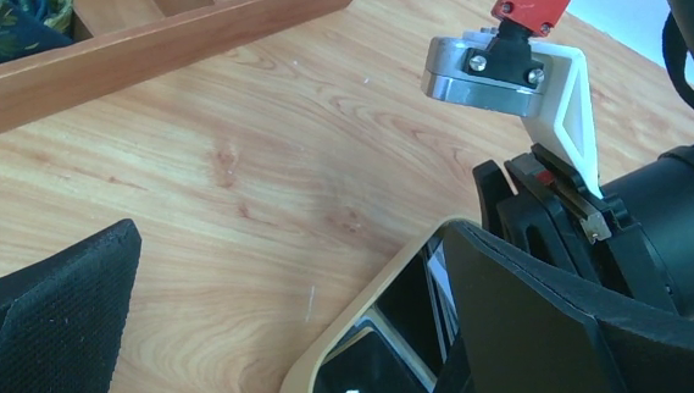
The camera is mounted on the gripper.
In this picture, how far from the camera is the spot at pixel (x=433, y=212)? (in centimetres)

39.5 centimetres

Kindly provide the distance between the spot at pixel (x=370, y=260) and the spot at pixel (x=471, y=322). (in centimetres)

21.3 centimetres

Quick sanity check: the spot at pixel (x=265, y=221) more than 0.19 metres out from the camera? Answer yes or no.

yes

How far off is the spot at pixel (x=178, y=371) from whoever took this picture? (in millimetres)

249 millimetres

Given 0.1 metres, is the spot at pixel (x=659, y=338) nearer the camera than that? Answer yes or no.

yes

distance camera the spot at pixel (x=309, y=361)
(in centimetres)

26.0 centimetres

